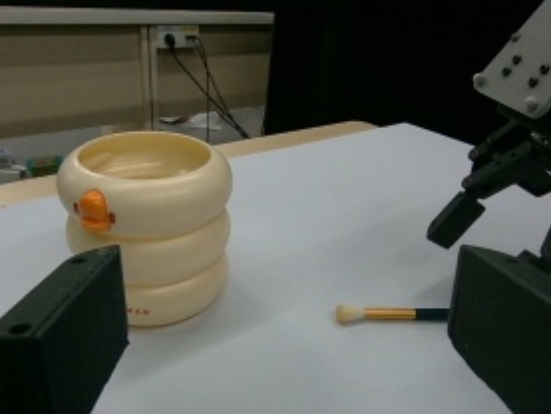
Could you tell me whether the cream duck-shaped holder at column 146, row 229 would fit into a gap 51 millimeters wide? Answer yes or no.
No
dist the brush at column 388, row 315 to the cream duck-shaped holder at column 146, row 229? Use mm. Leave out the unit.
168
Identify the one closer to the camera: the brush at column 388, row 315 or the cream duck-shaped holder at column 146, row 229.
cream duck-shaped holder
